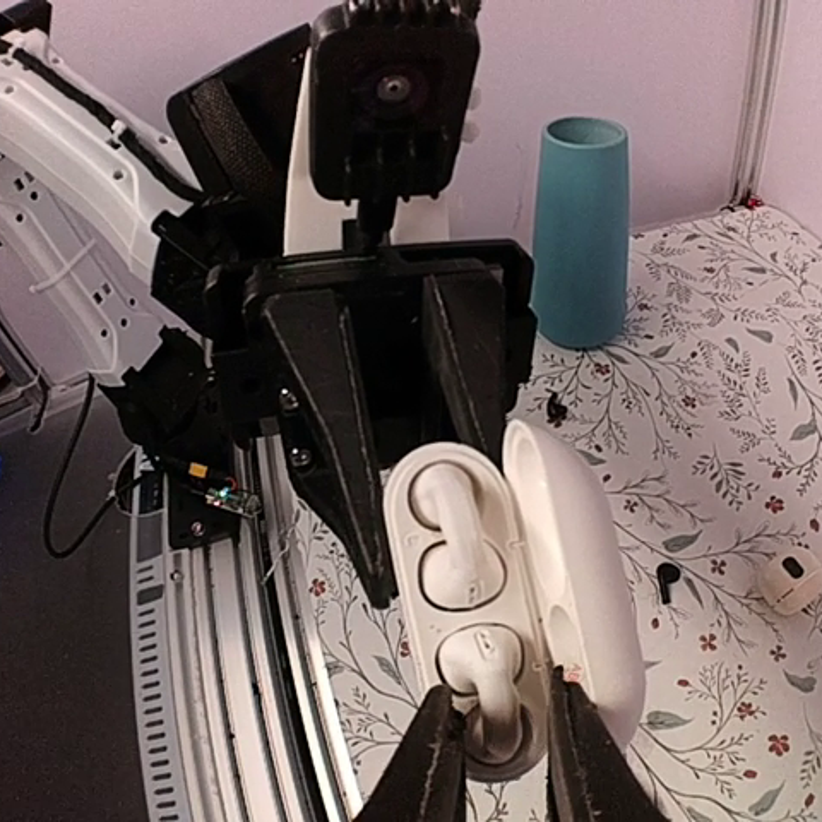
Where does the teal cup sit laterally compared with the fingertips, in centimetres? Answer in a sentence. The lateral move that lines the hand up with the teal cup is 7.2 centimetres to the right.
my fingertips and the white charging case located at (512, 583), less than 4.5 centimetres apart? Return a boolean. True
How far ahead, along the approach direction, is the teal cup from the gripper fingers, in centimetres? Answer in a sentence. The approach-axis offset between the TCP and the teal cup is 43.3 centimetres.
